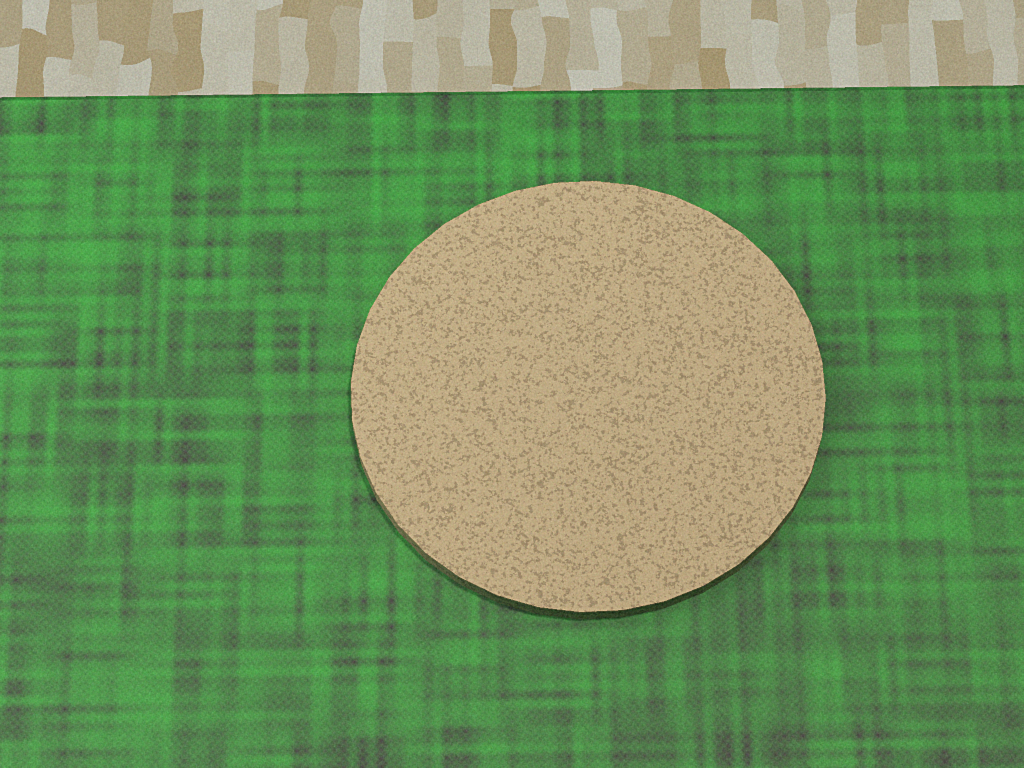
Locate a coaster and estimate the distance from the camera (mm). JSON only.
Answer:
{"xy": [587, 400], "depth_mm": 670}

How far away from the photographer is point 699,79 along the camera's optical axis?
1.547m

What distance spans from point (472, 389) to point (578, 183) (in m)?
0.051

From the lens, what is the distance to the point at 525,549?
0.656 meters

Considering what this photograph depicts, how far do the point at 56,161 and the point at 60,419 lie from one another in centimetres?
5.9

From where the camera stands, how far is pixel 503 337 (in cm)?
67.6

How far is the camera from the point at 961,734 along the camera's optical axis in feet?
2.113

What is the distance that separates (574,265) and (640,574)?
0.225 ft

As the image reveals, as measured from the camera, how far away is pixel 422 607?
65.6 centimetres

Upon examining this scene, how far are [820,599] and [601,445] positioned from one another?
53mm

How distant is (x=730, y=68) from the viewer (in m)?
1.549

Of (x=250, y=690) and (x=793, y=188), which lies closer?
(x=250, y=690)

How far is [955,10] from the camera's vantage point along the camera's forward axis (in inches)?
61.48

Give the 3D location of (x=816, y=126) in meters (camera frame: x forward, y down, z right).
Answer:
(0.701, -0.054, 0.063)

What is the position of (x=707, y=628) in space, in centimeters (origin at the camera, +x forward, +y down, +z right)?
(65.4, 4.8, 3.8)

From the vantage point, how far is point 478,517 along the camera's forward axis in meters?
0.659
